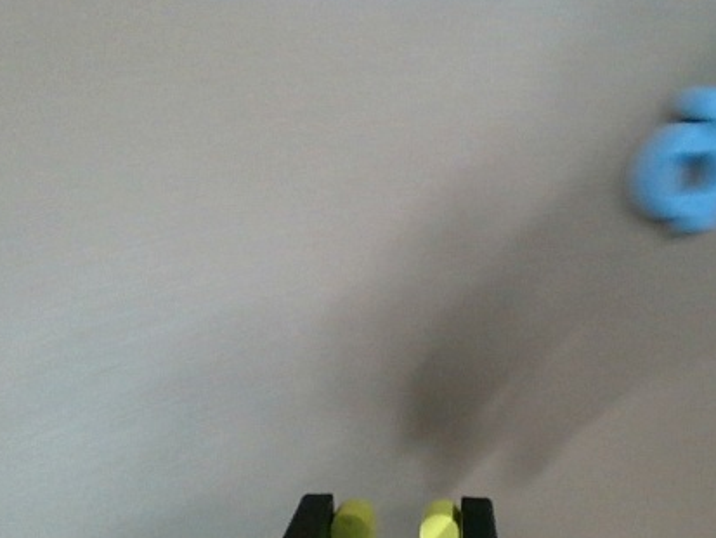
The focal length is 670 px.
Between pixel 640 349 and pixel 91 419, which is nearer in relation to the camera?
pixel 640 349

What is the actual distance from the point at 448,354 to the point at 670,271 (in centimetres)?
6.5

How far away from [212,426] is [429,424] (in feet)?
0.205

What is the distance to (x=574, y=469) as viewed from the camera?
0.187 metres

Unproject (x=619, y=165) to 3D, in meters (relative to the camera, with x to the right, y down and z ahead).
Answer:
(0.069, -0.027, 0.171)

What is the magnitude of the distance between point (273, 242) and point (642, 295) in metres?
0.102

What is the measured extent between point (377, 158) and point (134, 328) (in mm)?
83

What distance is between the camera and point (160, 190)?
186 mm

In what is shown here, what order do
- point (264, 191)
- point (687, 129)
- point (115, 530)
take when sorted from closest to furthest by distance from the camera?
point (687, 129)
point (264, 191)
point (115, 530)

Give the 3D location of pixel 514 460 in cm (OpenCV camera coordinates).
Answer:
(4.5, 5.6, 18.9)

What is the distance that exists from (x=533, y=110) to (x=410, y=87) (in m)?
0.032

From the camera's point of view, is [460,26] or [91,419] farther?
[91,419]

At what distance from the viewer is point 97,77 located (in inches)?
7.20

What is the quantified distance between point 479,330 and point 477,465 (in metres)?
0.041

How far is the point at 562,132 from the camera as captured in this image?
171mm

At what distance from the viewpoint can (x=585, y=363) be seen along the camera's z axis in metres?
0.181

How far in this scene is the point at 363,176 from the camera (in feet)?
0.588

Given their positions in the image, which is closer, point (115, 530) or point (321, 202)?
point (321, 202)

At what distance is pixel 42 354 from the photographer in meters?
0.199

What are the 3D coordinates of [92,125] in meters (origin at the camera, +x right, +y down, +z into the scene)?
(-0.068, -0.037, 0.185)

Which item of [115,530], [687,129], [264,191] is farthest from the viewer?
[115,530]

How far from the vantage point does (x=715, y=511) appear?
0.185m

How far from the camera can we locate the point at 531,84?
0.558 feet
